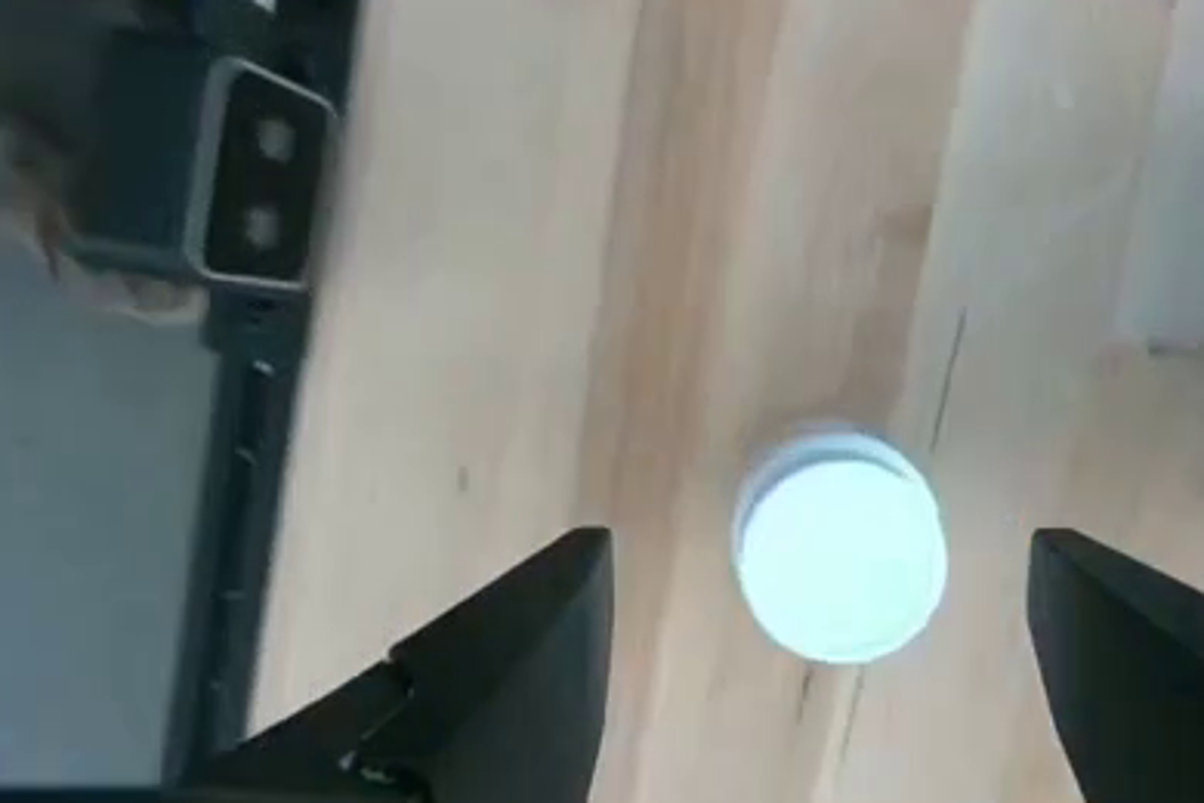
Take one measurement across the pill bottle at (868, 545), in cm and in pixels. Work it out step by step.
Physical span ≈ 3.7 cm
Opposite edges: (733, 545), (946, 545)
Apparent span = 946 - 733 = 213 px
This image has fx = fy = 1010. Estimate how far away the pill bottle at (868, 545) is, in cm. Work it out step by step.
Depth = focal length × physical span / apparent span = 1010 × 3.7 / 213 = 17.5 cm
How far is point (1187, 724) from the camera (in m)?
0.076
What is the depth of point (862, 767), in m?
0.246
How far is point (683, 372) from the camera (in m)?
0.240
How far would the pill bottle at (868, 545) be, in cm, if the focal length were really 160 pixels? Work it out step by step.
Depth = focal length × physical span / apparent span = 160 × 3.7 / 213 = 2.8 cm
